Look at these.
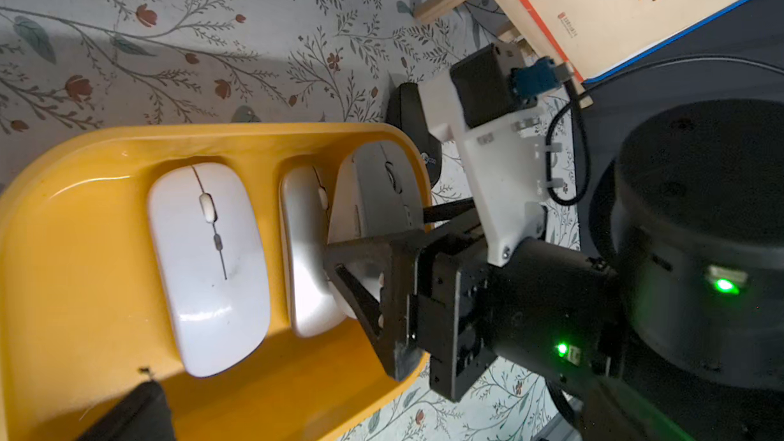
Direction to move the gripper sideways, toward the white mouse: left.
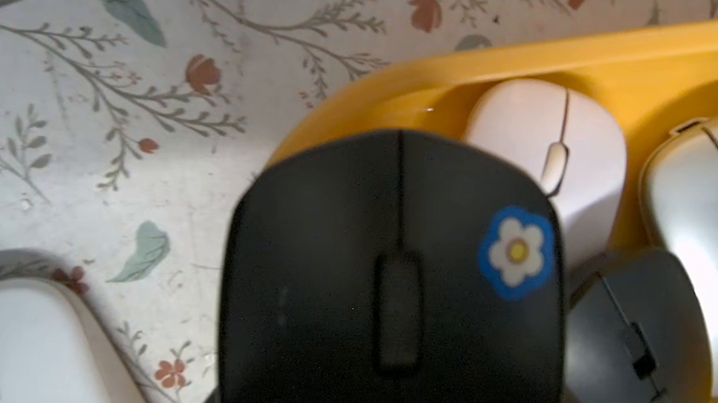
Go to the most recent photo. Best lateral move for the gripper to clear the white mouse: left.
